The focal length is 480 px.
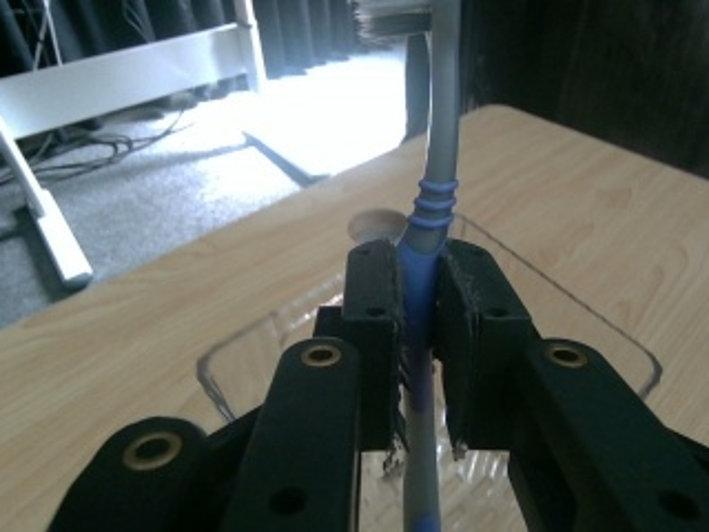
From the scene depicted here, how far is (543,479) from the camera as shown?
68 mm

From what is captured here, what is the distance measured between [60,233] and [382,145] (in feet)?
3.347

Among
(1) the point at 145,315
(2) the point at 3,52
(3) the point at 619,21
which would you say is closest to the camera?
(1) the point at 145,315

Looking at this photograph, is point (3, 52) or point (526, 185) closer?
point (526, 185)

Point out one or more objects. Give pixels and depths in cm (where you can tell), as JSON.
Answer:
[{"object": "clear container", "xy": [590, 333]}, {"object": "toothbrush", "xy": [428, 211], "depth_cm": 9.5}]

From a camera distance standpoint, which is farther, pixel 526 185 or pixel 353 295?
pixel 526 185

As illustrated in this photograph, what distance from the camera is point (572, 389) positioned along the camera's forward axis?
64 mm

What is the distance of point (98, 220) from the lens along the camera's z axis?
1.423m

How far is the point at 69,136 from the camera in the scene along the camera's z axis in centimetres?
176.0

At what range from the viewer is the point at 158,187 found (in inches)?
60.88

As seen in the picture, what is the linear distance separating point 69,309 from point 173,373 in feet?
0.324

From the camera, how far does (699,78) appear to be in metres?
1.081

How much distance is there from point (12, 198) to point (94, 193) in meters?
0.253

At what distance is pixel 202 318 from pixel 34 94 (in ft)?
4.324

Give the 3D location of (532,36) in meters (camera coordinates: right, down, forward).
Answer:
(0.518, -0.665, 1.372)

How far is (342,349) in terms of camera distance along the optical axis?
0.074m

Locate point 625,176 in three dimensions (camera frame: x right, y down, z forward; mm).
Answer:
(238, -78, 411)

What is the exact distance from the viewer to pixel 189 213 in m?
1.431
